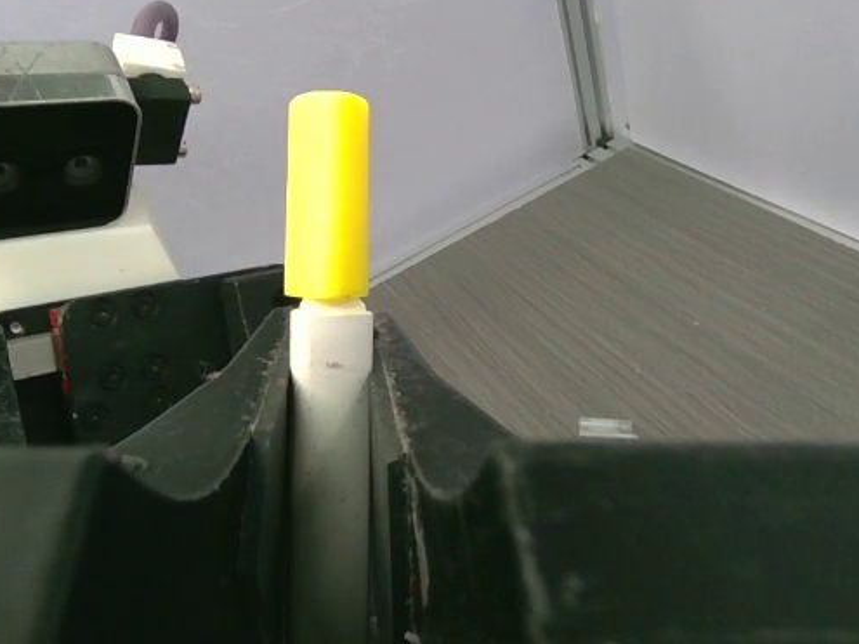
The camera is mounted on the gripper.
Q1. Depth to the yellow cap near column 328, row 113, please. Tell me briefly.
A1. Roughly 4.4 inches from the viewpoint.

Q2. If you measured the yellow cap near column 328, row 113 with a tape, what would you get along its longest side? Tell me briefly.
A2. 1.2 inches.

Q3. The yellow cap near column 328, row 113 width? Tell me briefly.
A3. Roughly 0.5 inches.

